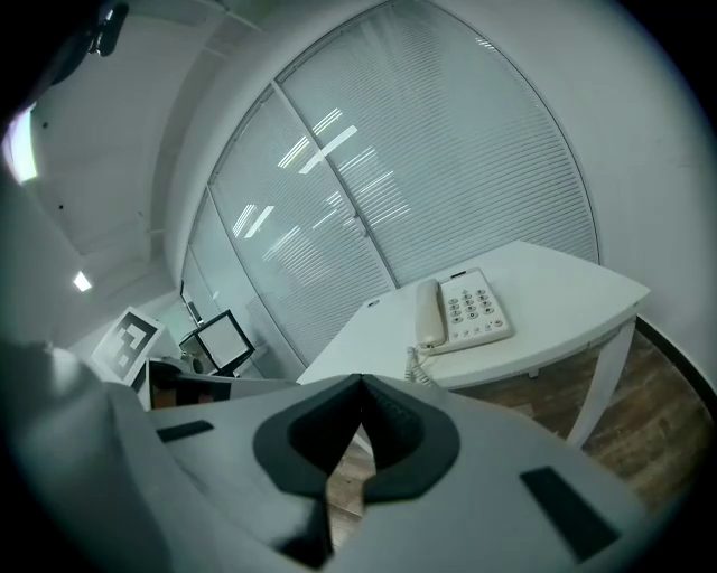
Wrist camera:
The estimated distance from the telephone at <462, 313> to the spot at pixel <303, 283> is 99 centimeters.
The distance of the spot at pixel <219, 297> from the spot at pixel <496, 335> is about 244 centimeters.
The actual distance between the spot at pixel <457, 141> and the spot at pixel <204, 242> is close to 235 centimeters.
The telephone at <462, 313> sits 30 centimeters from the camera.
In terms of distance to the camera, between the spot at pixel <283, 325> and the spot at pixel <219, 297> the larger belongs to the spot at pixel <219, 297>.
The spot at pixel <303, 283> sits 110 centimeters from the camera.
